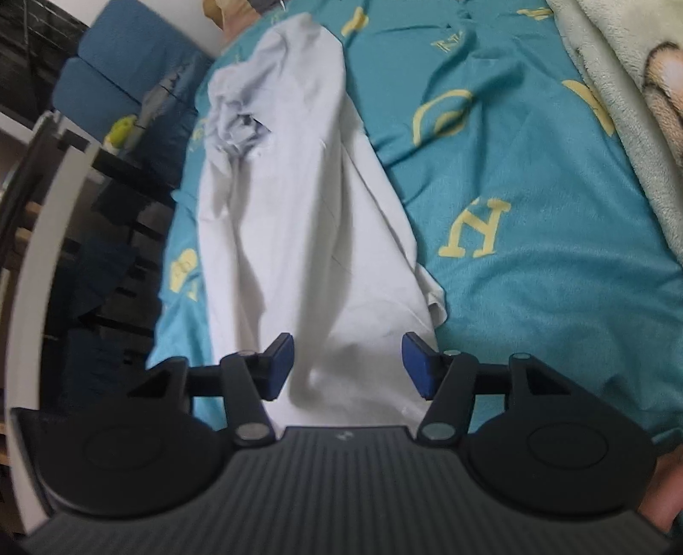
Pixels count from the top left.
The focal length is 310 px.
Is the spot at pixel (79, 187) less than 30cm from the camera? Yes or no? Answer: no
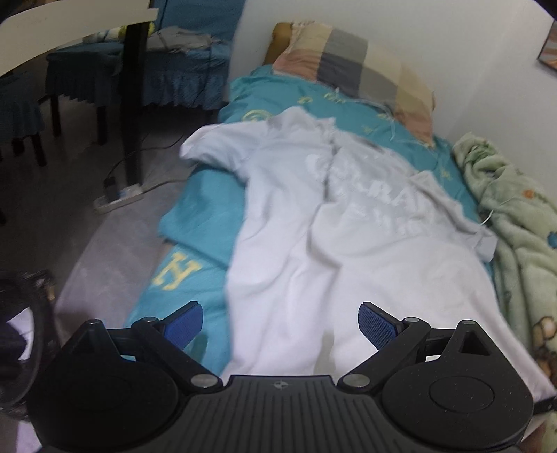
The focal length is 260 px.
Is the spot at pixel (192, 137) less than 20cm from the camera? Yes or no? Answer: no
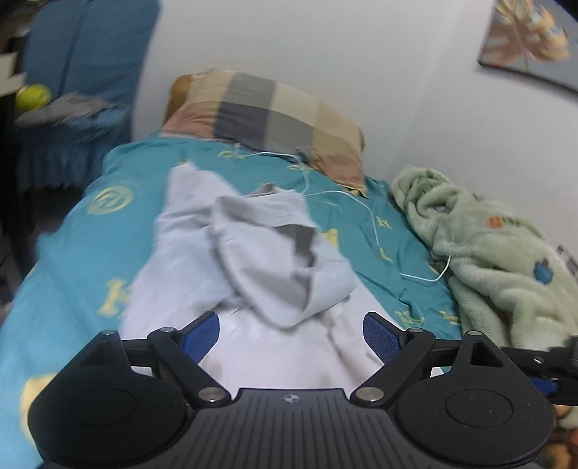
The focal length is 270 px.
Is the spot at pixel (357, 97) less than 50cm from the camera? Yes or no? Answer: no
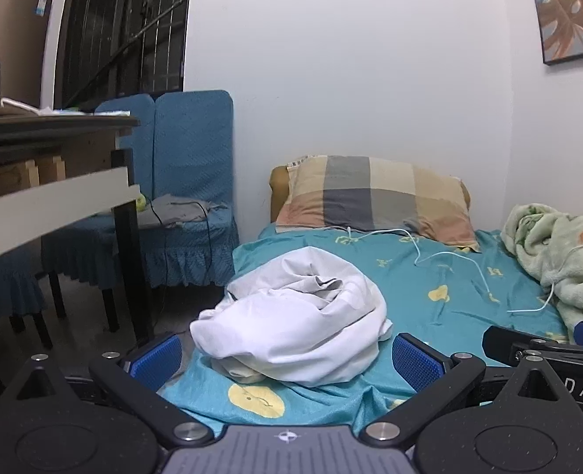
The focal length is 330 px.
Is the spot at pixel (404, 211) less than 140cm from the camera? Yes or no? Answer: yes
